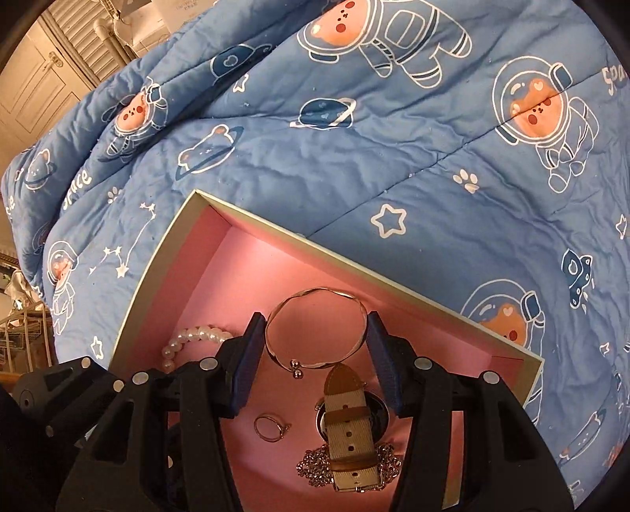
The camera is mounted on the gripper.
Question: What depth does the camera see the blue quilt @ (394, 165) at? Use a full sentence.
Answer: The scene depth at the blue quilt @ (394, 165) is 15.6cm.

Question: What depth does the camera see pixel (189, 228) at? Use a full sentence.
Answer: The scene depth at pixel (189, 228) is 12.3cm.

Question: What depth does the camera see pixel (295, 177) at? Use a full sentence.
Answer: The scene depth at pixel (295, 177) is 16.3cm.

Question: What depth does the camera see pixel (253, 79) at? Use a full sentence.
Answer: The scene depth at pixel (253, 79) is 15.6cm.

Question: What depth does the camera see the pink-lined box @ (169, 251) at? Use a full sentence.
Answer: The scene depth at the pink-lined box @ (169, 251) is 11.5cm.

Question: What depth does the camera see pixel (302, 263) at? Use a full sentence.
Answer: The scene depth at pixel (302, 263) is 14.5cm.

